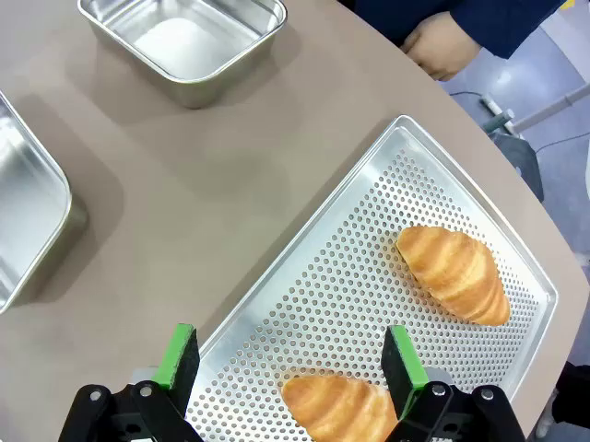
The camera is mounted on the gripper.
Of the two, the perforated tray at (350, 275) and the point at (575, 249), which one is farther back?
point at (575, 249)

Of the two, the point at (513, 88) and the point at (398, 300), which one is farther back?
point at (513, 88)

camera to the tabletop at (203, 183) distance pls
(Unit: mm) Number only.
263

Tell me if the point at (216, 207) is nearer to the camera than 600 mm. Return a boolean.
true

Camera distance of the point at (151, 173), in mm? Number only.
255

